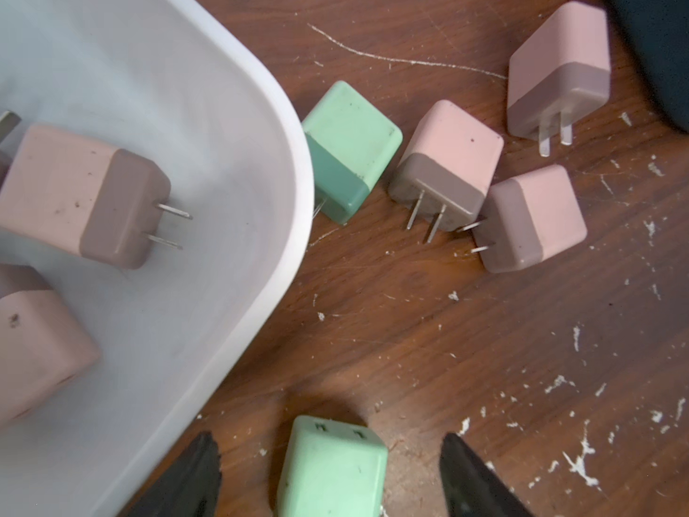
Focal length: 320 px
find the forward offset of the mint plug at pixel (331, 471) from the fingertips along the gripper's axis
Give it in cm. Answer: 1.5
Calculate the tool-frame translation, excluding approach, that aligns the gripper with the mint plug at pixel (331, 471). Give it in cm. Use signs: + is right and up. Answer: 0.3, -3.9
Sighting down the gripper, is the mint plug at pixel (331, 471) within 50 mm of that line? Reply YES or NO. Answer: YES.
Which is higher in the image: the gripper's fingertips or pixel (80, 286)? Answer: Pixel (80, 286).
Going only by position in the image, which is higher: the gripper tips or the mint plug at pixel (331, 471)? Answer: The gripper tips.
